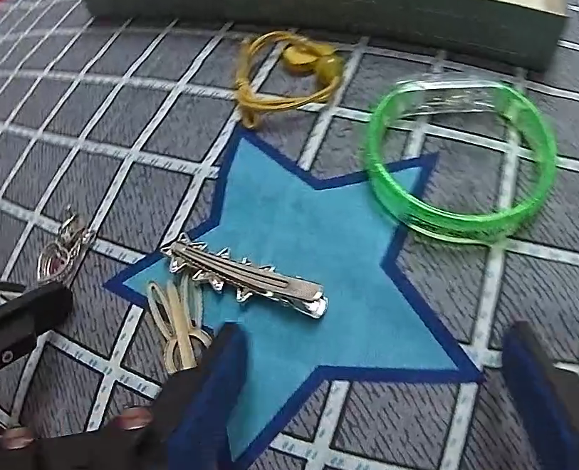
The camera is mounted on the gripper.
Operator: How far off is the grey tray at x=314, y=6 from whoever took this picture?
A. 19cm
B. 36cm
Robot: A. 19cm
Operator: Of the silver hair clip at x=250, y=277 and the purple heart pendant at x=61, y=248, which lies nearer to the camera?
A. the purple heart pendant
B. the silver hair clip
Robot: B. the silver hair clip
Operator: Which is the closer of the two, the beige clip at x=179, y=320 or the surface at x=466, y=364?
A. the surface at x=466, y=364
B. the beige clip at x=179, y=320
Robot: A. the surface at x=466, y=364
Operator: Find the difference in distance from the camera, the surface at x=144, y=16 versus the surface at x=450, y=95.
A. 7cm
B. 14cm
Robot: A. 7cm
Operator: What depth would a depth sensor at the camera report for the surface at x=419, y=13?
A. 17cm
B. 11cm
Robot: A. 17cm
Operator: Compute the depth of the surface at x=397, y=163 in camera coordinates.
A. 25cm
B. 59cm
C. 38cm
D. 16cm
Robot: D. 16cm
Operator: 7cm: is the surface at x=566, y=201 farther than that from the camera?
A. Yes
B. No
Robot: A. Yes
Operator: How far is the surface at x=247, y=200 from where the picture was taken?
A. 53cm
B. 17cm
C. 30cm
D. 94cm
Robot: B. 17cm
